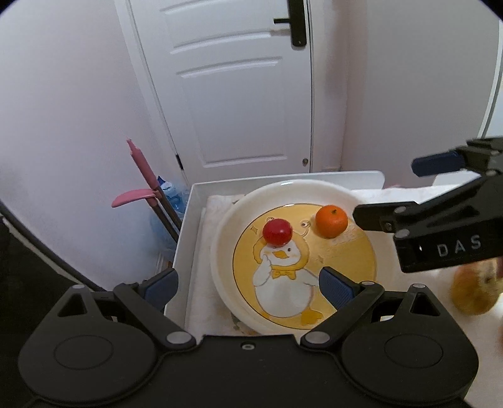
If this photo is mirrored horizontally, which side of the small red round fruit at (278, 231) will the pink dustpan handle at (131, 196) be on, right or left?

right

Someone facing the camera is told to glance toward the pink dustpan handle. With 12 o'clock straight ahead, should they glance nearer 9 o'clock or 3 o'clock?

3 o'clock

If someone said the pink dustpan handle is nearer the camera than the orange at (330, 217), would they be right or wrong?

wrong

